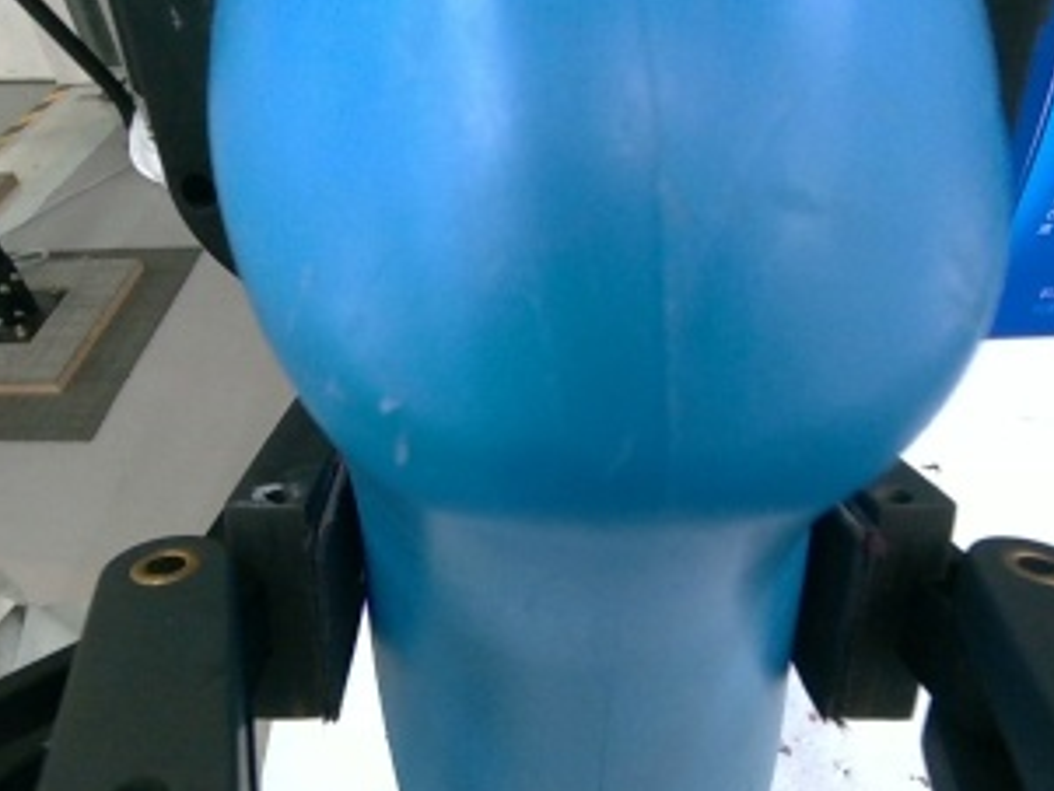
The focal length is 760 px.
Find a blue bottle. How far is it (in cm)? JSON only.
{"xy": [614, 194], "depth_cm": 4.3}
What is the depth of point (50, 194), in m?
1.943
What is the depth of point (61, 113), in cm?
235.6
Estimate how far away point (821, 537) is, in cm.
8.0
